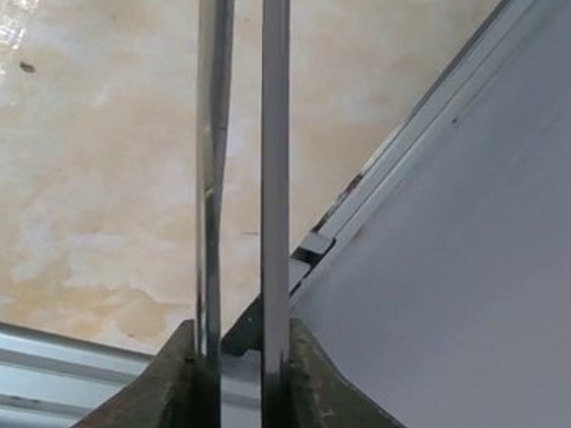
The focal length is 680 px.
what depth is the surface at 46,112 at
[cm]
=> 23.5 centimetres
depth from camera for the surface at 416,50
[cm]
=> 26.8 centimetres
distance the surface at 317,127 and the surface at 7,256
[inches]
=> 5.3 inches
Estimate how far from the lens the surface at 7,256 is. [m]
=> 0.268 metres
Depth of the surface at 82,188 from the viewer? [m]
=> 0.259 metres
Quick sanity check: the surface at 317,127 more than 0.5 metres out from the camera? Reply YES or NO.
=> NO
